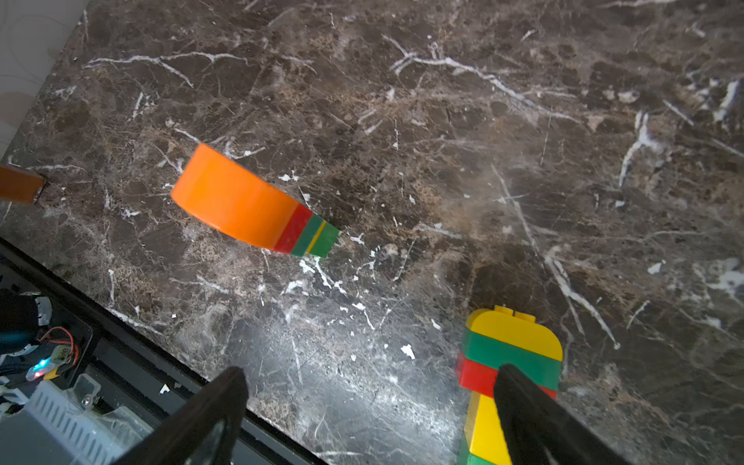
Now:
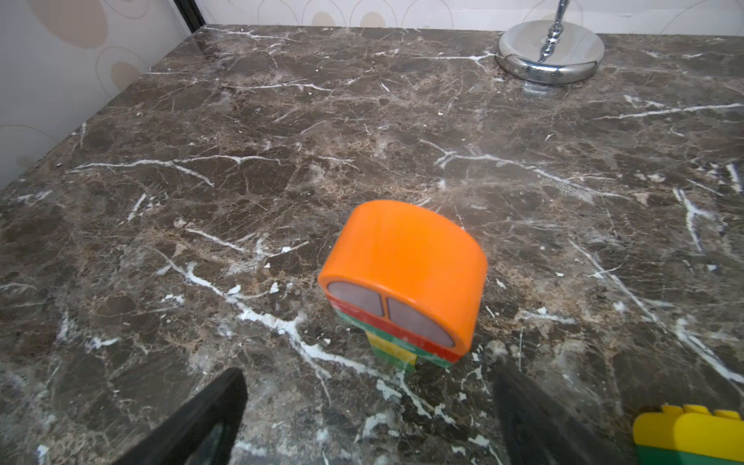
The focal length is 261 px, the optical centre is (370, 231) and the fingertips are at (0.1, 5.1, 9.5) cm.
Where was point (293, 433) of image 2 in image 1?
[244, 284]
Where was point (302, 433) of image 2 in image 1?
[250, 285]
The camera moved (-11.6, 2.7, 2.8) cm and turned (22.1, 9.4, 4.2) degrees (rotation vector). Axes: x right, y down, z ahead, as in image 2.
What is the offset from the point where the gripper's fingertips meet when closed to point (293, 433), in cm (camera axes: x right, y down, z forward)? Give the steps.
Same point in image 1: (244, 284)
Lens distortion: small
Corrected for the turn = (244, 284) rotated by (-22.1, -9.4, -4.2) degrees = (163, 434)
Parallax in x = 163 - 293 = -130 px
Pixels from centre = 163 - 370 = -207 px
Depth = (focal length × move right - pixels from centre × move ahead) / parallax = (261 × (-11.6) - (-207) × 2.8) / (-130) = (-3027.6 - (-579.6)) / (-130) = -2448 / (-130) = 18.8 cm
Right of the camera ≈ -5.6 cm
Down from the camera ≈ 13.6 cm
Offset = (right, down, depth) - fingertips = (-5.6, 13.6, 18.8) - (0.1, 5.1, 9.5) = (-5.7, 8.5, 9.3) cm
Would the fingertips close on that exact spot? no
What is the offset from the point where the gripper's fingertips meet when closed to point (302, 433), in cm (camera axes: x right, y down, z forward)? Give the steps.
Same point in image 1: (250, 285)
Lens distortion: small
Corrected for the turn = (250, 285) rotated by (-22.1, -9.4, -4.2) degrees = (171, 434)
Parallax in x = 171 - 302 = -131 px
Pixels from centre = 171 - 370 = -199 px
Depth = (focal length × move right - pixels from centre × move ahead) / parallax = (261 × (-11.6) - (-199) × 2.8) / (-131) = (-3027.6 - (-557.2)) / (-131) = -2470.4 / (-131) = 18.9 cm
Right of the camera ≈ -5.0 cm
Down from the camera ≈ 13.7 cm
Offset = (right, down, depth) - fingertips = (-5.0, 13.7, 18.9) - (0.1, 5.1, 9.5) = (-5.1, 8.6, 9.4) cm
Would the fingertips close on that exact spot? no
